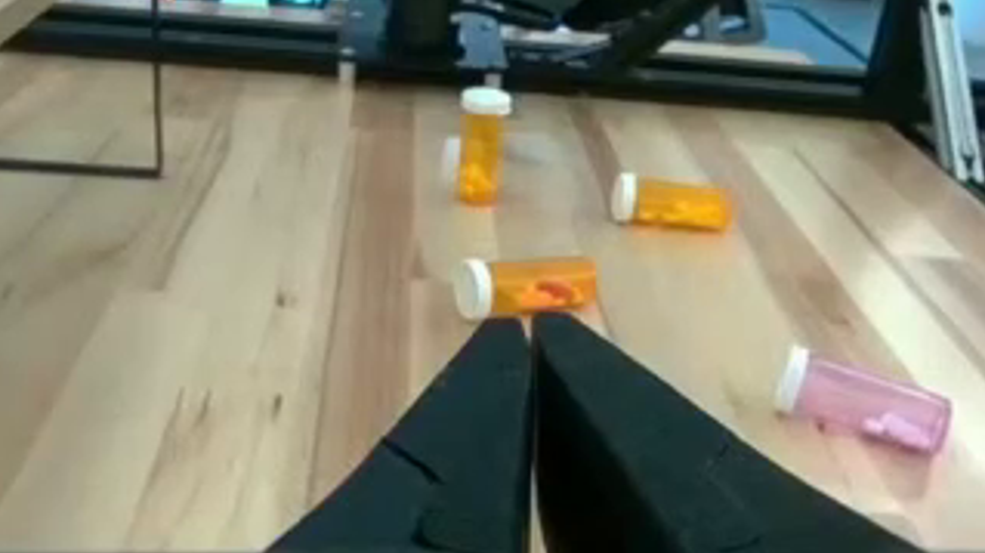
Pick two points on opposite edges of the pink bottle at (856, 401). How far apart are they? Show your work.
True span ≈ 6.6 cm
Edges: (781, 375), (947, 434)
Span in the image = √((947 − 781)² + (434 − 375)²) = 176 px
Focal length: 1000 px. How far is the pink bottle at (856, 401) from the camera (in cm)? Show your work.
Distance = focal length × true span / span in the image = 1000 × 6.6 / 176 = 37.5 cm
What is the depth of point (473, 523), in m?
0.062
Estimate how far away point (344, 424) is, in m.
0.381
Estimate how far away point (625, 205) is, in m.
0.564
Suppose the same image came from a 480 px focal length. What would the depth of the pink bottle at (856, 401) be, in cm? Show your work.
Distance = focal length × true span / span in the image = 480 × 6.6 / 176 = 18.0 cm
